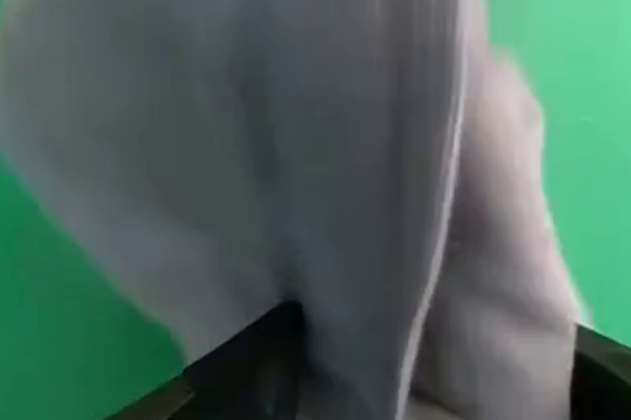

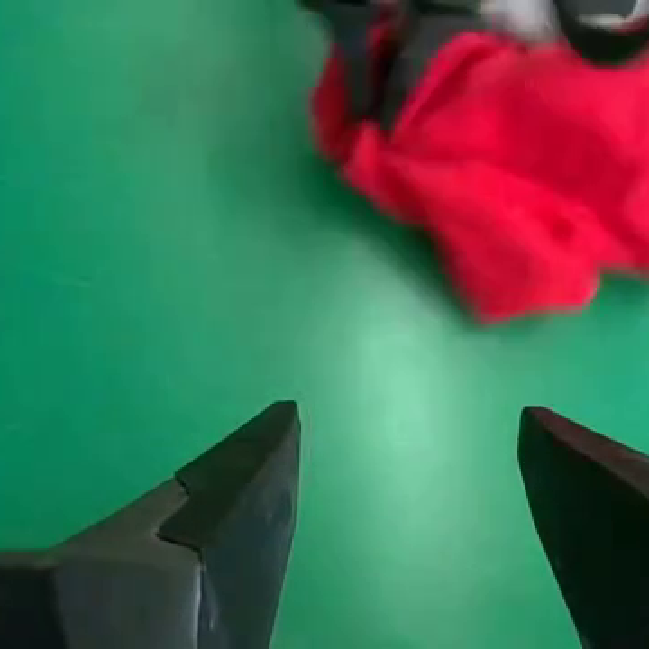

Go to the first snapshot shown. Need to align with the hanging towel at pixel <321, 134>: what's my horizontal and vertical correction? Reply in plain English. To line the gripper up with the hanging towel at pixel <321, 134>, it should move 17mm left and 40mm up.
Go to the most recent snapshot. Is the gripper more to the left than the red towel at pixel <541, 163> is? yes
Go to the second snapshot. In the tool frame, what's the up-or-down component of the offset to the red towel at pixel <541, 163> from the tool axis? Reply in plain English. The up/down offset of the red towel at pixel <541, 163> from the tool axis, in the end effector's frame, is 32mm up.
